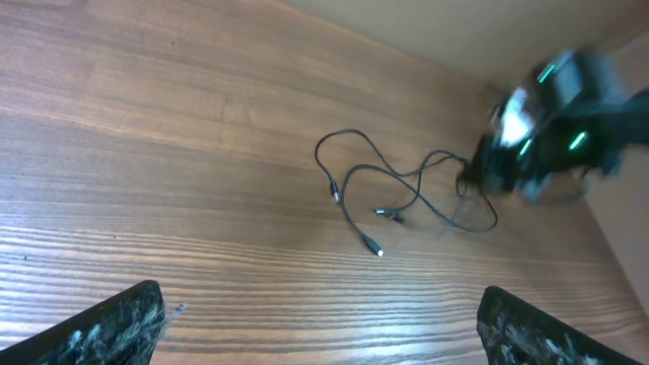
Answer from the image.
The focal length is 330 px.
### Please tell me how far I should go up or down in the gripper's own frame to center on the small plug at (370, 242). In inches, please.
8.4 in down

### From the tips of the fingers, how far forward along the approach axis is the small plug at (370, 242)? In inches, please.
about 12.5 in

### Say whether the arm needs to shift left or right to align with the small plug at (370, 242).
right

